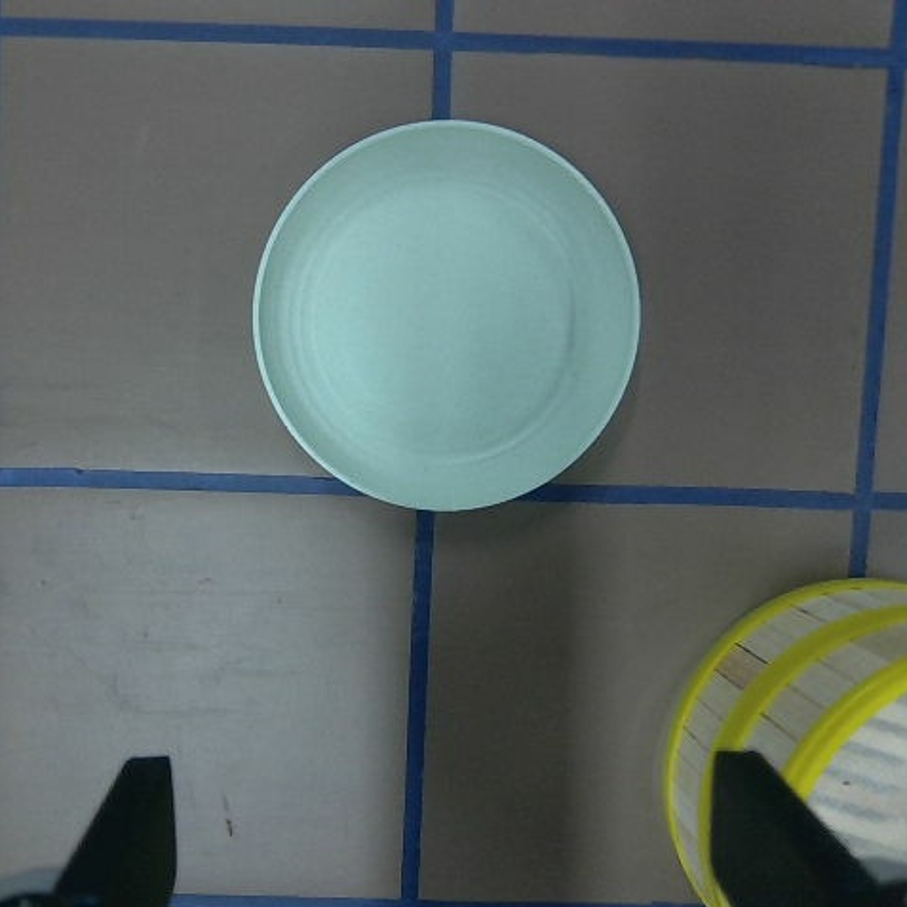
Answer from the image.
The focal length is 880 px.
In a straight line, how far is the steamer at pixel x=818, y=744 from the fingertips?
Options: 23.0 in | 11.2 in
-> 11.2 in
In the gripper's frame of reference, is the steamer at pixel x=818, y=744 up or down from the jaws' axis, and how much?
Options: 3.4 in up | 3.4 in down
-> 3.4 in down
